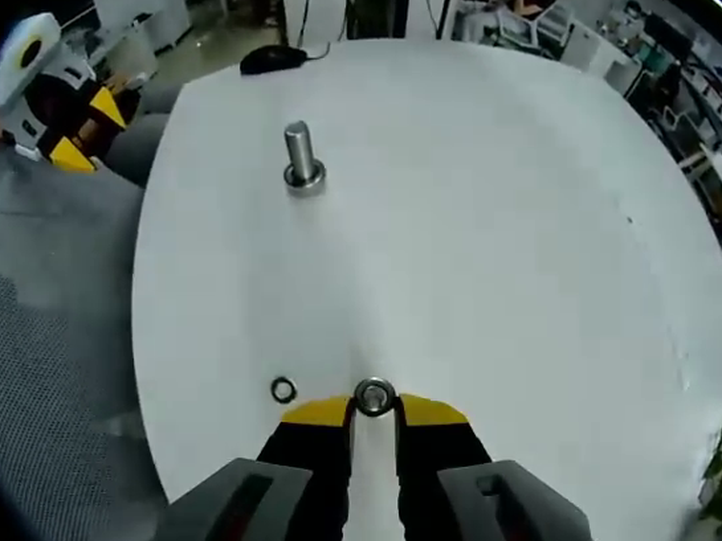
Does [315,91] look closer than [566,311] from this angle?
No

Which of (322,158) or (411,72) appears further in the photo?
(411,72)

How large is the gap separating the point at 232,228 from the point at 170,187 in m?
0.12

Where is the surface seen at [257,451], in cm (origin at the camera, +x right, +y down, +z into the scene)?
(-7.3, 12.8, 15.8)

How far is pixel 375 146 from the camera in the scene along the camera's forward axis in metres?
0.27

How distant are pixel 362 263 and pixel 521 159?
22.9 cm

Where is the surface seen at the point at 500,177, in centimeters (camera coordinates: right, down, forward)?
(14.4, -9.7, 25.5)

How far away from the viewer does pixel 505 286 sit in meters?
0.21

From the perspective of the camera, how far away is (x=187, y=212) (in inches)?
9.32

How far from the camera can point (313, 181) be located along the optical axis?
8.95 inches

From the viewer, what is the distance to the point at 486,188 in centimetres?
24.8

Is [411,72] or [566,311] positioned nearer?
[566,311]

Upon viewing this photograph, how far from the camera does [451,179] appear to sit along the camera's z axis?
0.824 ft

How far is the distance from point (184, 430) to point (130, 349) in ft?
0.32

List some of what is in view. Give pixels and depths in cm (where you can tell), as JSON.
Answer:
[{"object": "table", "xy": [207, 328], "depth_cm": 19.3}, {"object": "small ring", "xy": [282, 389]}]

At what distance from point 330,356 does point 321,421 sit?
0.11 meters

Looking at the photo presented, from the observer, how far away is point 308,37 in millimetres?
1415

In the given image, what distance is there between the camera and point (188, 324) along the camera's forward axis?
0.19 metres
